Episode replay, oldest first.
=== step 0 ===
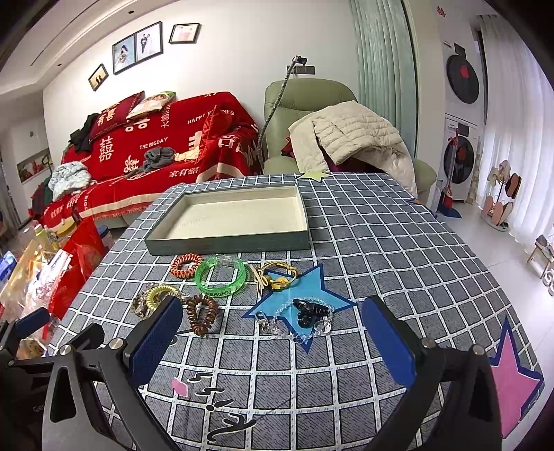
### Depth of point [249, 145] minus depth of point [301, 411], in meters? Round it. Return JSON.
{"value_m": 1.2}

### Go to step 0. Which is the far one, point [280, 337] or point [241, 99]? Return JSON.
{"value": "point [241, 99]"}

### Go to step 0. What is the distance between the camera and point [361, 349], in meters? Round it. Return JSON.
{"value_m": 0.2}

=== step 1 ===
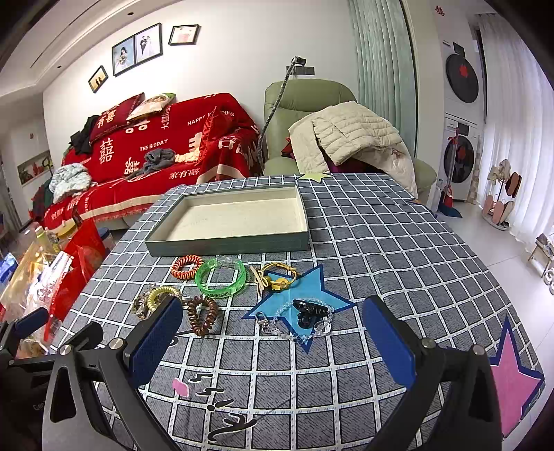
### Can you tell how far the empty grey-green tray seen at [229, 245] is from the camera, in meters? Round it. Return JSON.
{"value_m": 0.3}

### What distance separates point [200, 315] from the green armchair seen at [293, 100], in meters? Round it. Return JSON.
{"value_m": 1.5}

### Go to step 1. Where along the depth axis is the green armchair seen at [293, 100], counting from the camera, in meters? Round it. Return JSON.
{"value_m": 1.3}

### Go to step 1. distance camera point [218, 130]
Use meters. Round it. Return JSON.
{"value_m": 1.2}

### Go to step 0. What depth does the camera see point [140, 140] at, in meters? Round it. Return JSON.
{"value_m": 1.5}

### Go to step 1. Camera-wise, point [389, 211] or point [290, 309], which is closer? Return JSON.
{"value": "point [290, 309]"}

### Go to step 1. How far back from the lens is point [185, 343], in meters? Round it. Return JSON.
{"value_m": 0.2}

